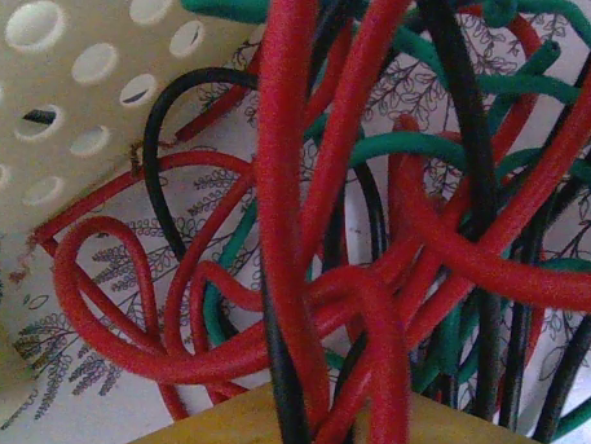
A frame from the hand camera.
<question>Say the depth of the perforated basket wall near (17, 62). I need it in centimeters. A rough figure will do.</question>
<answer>8cm.</answer>
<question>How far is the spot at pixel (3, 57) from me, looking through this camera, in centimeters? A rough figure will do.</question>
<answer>7cm.</answer>
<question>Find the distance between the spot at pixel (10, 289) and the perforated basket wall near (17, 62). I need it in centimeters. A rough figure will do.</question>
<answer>8cm.</answer>
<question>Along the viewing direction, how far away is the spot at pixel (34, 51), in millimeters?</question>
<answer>77mm.</answer>
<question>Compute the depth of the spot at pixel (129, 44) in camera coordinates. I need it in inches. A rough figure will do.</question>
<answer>4in.</answer>
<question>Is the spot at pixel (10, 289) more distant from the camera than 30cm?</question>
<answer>No.</answer>
